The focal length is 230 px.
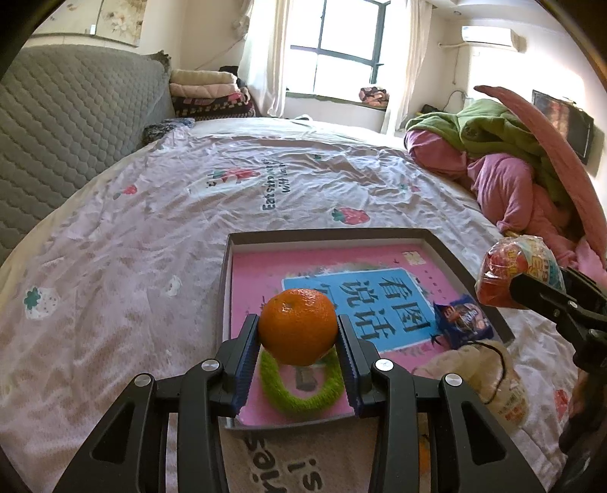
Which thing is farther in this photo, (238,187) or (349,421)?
(238,187)

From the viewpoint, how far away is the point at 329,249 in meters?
0.319

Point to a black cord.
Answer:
(503, 366)

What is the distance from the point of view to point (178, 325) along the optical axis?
201 millimetres

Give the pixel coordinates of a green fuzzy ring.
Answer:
(292,398)

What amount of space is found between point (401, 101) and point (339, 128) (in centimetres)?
172.1

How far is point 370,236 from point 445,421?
29.7 centimetres

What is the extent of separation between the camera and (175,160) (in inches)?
21.30

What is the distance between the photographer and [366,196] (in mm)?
479

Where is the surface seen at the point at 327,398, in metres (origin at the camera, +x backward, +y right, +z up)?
(-0.150, 0.021, -0.102)

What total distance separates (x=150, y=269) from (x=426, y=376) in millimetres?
304

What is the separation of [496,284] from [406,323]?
4.98 inches

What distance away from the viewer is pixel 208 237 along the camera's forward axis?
0.312m

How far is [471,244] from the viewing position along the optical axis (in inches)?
15.50

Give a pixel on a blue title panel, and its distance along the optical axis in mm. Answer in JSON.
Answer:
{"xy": [383, 300], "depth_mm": 255}

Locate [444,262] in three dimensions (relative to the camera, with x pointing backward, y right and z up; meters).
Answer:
(-0.302, 0.216, -0.004)

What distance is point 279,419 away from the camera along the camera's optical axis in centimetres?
14.8

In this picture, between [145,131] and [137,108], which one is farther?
[145,131]

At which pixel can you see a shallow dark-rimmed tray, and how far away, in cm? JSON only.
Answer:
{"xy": [334, 235], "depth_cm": 31.8}

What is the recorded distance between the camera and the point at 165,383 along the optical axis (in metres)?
0.068

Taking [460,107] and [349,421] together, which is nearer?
[349,421]
